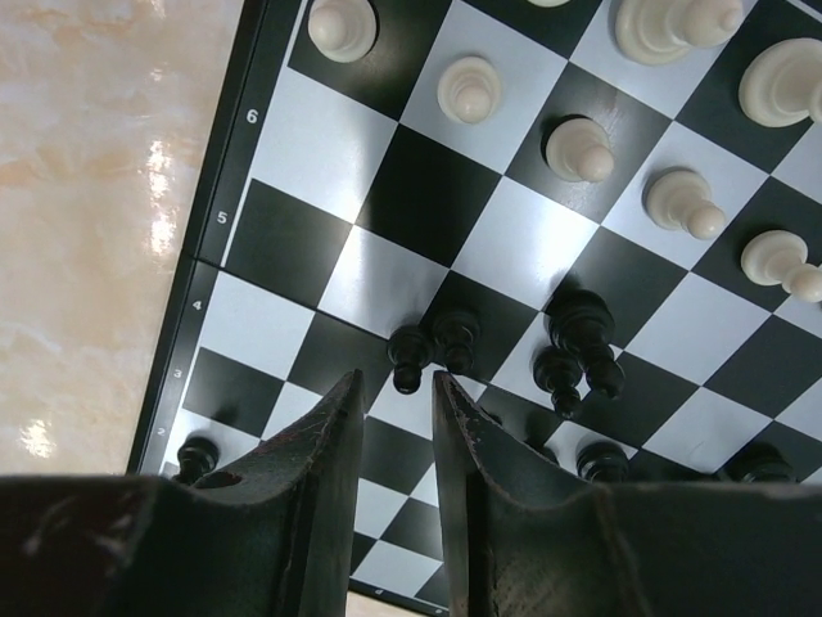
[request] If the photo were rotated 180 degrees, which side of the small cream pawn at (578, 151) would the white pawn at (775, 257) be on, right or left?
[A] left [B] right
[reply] A
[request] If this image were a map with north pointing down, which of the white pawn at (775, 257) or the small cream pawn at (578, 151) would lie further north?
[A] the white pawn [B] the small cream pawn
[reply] A
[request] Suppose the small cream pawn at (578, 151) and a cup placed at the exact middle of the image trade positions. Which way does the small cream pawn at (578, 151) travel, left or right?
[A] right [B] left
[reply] B
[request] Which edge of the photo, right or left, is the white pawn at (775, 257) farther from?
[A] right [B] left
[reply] B
